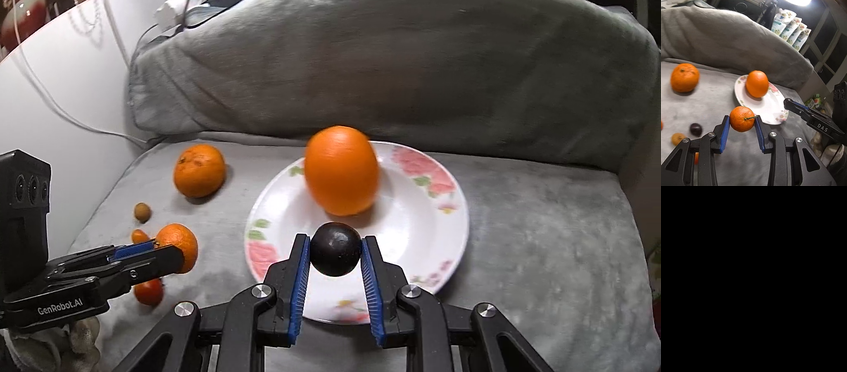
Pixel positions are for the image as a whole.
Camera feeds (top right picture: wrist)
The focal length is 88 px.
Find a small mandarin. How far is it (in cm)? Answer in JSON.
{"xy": [742, 120], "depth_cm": 10.8}
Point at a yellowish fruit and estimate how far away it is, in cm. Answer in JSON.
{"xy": [677, 139], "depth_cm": 9.6}
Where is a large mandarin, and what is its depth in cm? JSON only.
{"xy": [684, 77], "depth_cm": 14.8}
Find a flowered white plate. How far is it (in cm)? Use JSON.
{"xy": [770, 108], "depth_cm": 25.6}
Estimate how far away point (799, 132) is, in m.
0.238
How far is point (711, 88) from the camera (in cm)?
22.1
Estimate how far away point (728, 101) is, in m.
0.216
